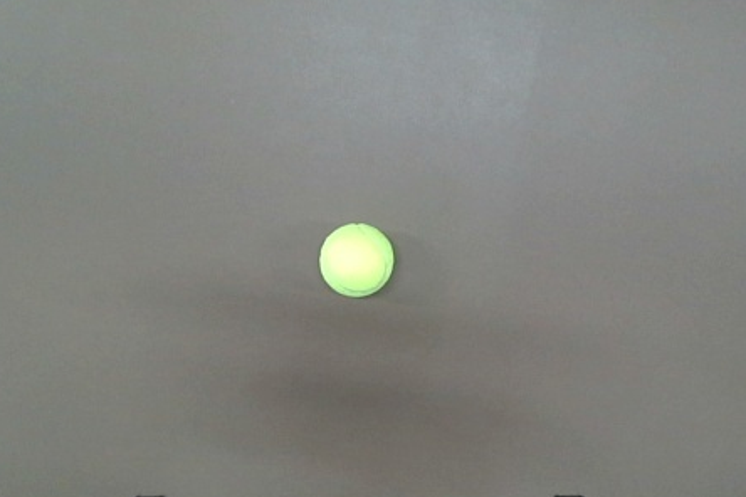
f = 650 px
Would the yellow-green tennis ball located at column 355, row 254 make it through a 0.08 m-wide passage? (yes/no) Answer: Yes.
